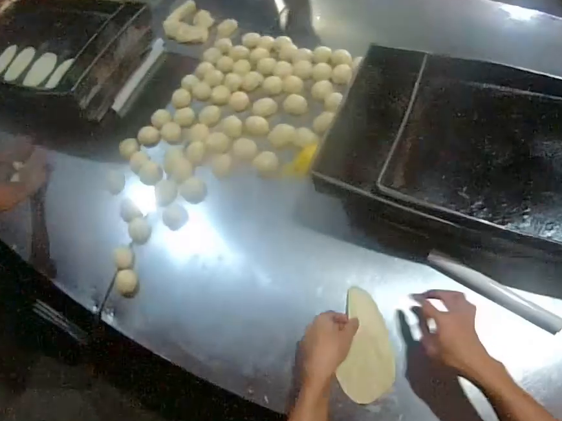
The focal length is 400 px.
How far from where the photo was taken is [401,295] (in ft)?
2.107

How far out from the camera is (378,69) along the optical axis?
0.715 m

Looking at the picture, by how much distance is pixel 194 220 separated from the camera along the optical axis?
0.807 m

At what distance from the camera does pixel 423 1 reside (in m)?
1.050

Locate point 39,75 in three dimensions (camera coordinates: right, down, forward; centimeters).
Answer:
(-77.8, -38.3, 102.3)

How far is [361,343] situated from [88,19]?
117.0 centimetres

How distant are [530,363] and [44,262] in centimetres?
107.5

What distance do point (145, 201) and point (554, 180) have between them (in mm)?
830

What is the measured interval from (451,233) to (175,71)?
0.924 m

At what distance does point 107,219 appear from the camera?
0.848 m

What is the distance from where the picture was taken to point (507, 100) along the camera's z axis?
0.701 metres

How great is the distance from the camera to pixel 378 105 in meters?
0.691

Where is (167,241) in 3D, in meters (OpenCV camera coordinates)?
(-0.237, 0.067, 0.799)

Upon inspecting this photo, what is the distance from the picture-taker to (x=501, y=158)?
0.632 meters

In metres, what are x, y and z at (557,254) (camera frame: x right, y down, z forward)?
(0.452, 0.085, 0.545)

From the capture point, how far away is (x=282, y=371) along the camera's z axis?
636mm

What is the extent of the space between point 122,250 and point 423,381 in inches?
25.09

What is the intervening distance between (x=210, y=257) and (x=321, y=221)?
225 millimetres
